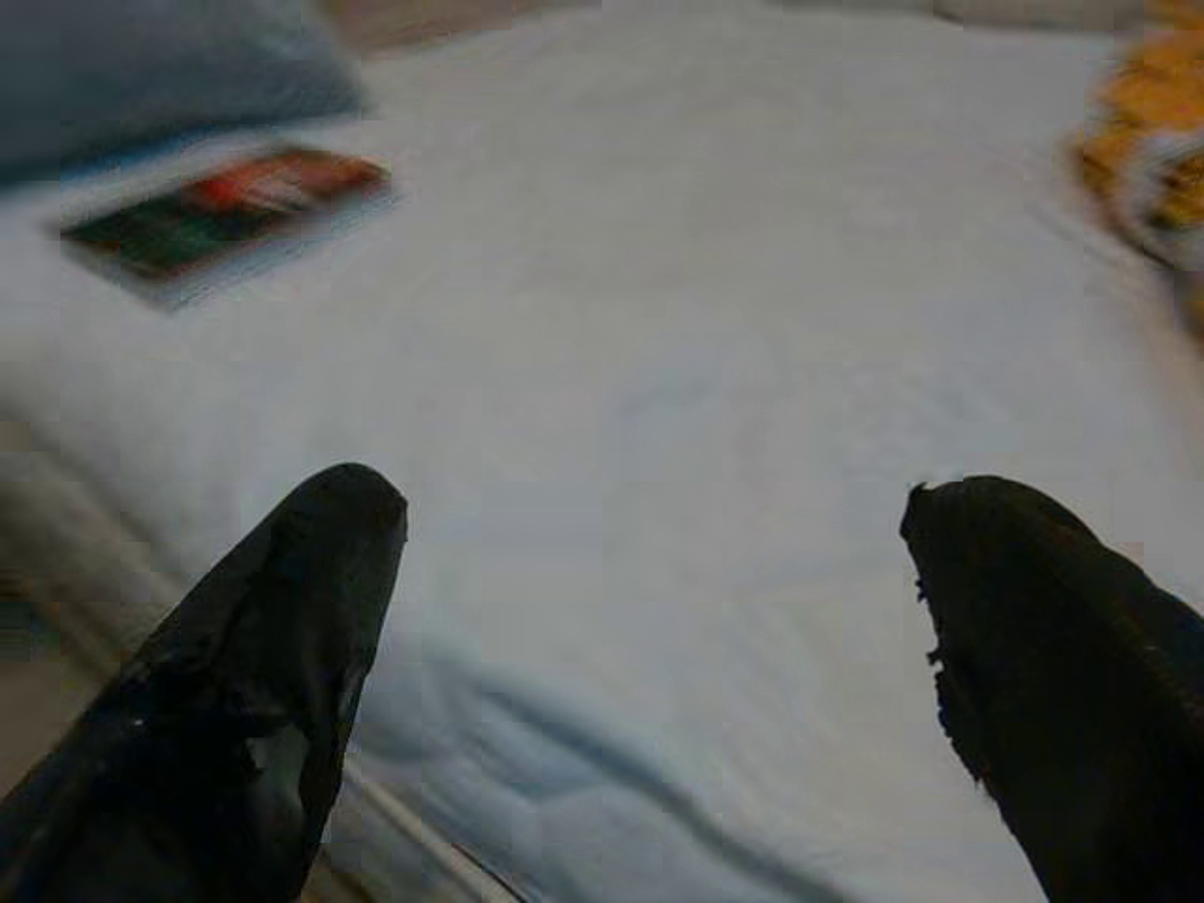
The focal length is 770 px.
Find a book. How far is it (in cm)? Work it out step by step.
Position in the image: (174, 243)
Edge pixels: (106, 272), (381, 167)
Apparent size = √((381 - 106)² + (272 - 167)²) = 294 px
Physical size ≈ 20.7 cm
Distance = focal length · physical size / apparent size = 770 · 20.7 / 294 = 54.2 cm
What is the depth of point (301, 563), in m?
0.07
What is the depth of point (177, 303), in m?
0.49
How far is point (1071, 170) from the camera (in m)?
0.62
